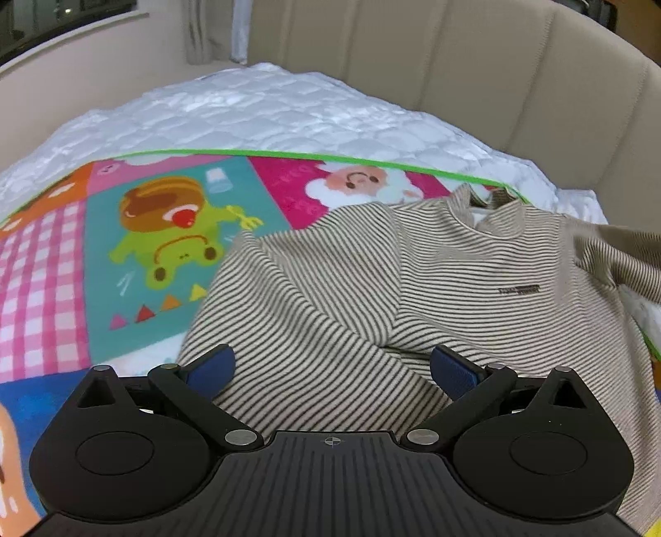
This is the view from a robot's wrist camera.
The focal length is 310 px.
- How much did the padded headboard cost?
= The photo can't show what the headboard cost.
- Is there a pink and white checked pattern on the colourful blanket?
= Yes, there is.
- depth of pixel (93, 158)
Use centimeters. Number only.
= 31.2
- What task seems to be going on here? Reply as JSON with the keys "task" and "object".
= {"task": "handling or folding clothing", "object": "striped long-sleeved top"}
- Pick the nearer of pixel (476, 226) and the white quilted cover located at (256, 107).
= pixel (476, 226)
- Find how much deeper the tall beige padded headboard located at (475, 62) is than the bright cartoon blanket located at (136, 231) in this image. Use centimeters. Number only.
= 16.8
